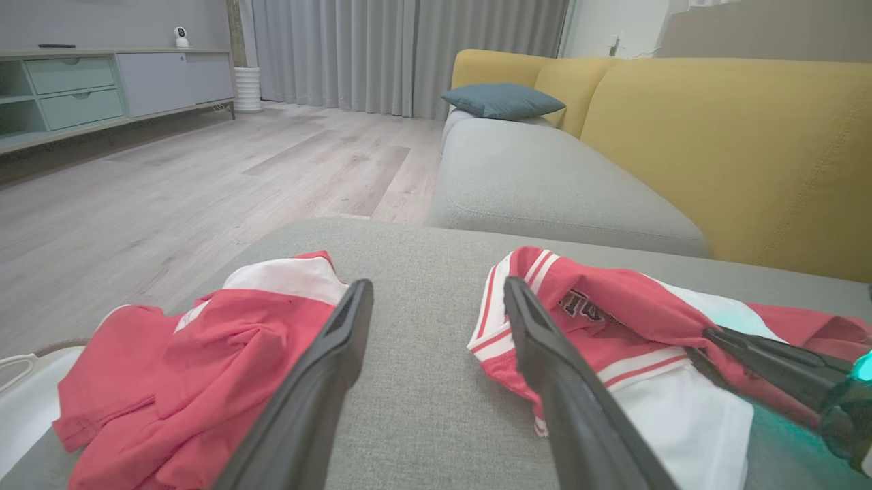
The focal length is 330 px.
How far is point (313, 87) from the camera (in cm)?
349.0
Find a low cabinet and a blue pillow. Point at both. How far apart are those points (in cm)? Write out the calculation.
Low cabinet: at (101, 81), depth ~ 155.8 cm
Blue pillow: at (503, 100), depth ~ 160.0 cm
Gap across the image ~ 200.6 cm
Depth gap = 160.0 - 155.8 = 4.2 cm
Total distance = sqrt(gap across the image**2 + depth gap**2) = sqrt(200.6**2 + 4.2**2) = 200.6 cm
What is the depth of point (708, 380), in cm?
24.6
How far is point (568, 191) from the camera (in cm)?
70.5
